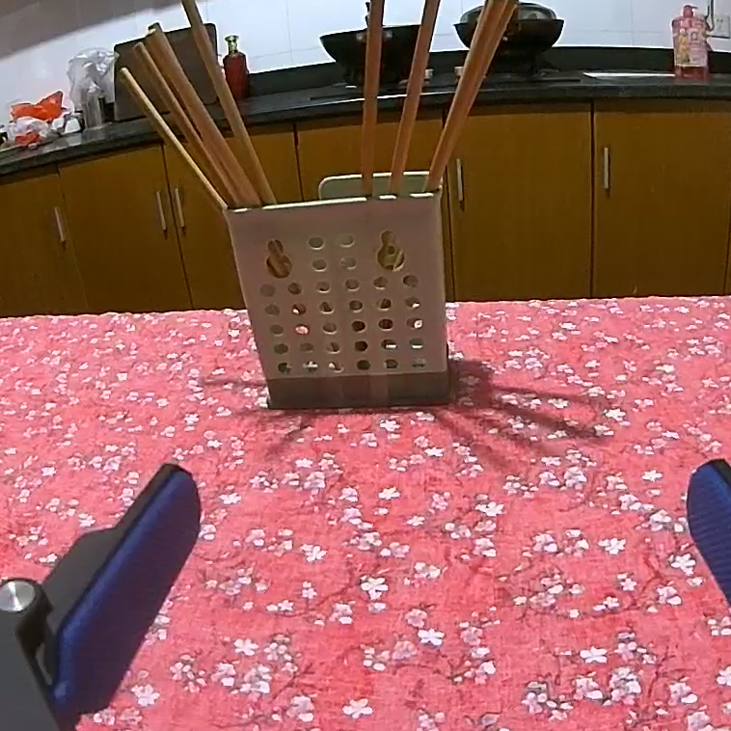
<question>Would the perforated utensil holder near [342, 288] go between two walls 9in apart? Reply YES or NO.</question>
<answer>YES</answer>
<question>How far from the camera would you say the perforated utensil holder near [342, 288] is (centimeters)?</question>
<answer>Approximately 35.9cm.</answer>
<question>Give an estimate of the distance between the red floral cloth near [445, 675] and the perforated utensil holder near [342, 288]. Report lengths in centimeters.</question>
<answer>It comes to 23.0cm.</answer>
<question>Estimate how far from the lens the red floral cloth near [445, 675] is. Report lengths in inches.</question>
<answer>The red floral cloth near [445, 675] sits about 8.0in away.</answer>
